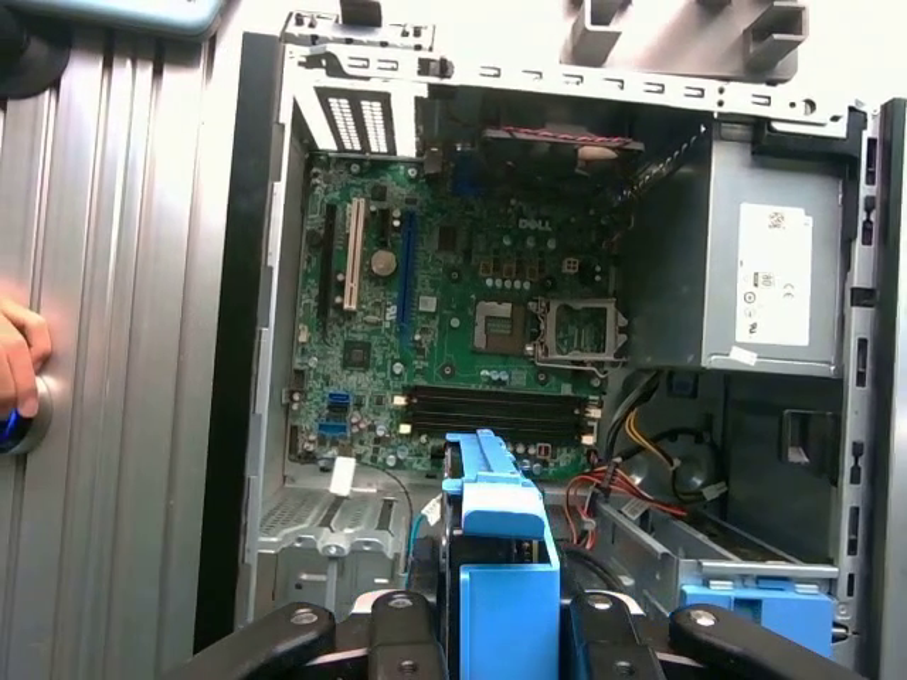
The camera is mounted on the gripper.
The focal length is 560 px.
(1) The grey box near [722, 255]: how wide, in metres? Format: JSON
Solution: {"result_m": 0.144}
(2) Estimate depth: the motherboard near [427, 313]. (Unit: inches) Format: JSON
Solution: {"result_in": 17.4}
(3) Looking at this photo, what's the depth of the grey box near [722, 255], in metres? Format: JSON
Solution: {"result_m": 0.310}
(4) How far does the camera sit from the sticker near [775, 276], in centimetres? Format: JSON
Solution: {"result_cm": 31.2}
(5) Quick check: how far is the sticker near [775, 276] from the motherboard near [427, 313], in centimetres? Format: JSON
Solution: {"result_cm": 24.0}
